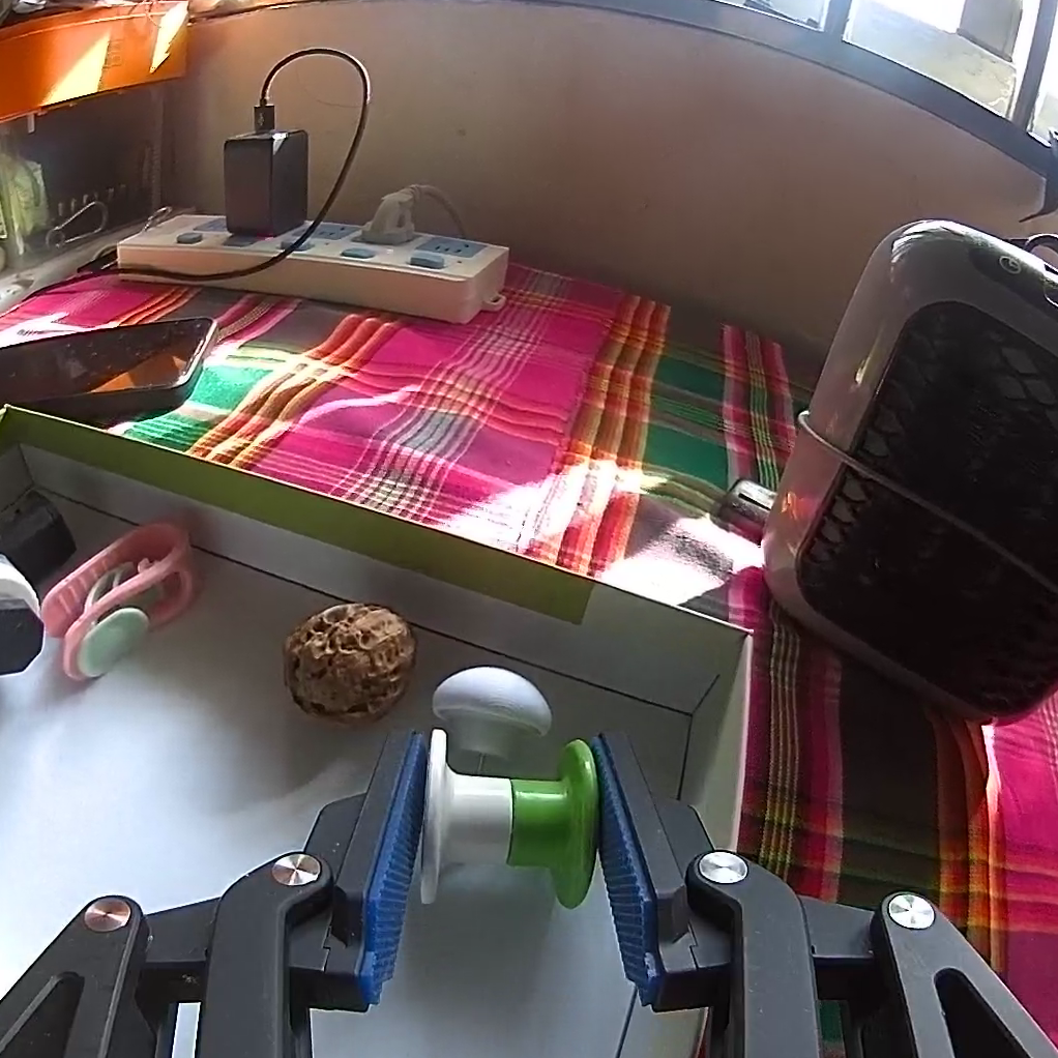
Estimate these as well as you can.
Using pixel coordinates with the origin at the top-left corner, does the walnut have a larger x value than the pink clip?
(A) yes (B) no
A
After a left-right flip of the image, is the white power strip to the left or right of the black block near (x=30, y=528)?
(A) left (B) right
A
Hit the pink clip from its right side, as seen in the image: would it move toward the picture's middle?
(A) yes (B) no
B
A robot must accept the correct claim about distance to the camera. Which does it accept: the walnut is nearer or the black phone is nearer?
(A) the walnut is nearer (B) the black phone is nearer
A
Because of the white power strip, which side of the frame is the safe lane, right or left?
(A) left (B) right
B
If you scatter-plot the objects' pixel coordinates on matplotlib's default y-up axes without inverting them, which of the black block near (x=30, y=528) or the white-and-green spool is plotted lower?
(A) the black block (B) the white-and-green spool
A
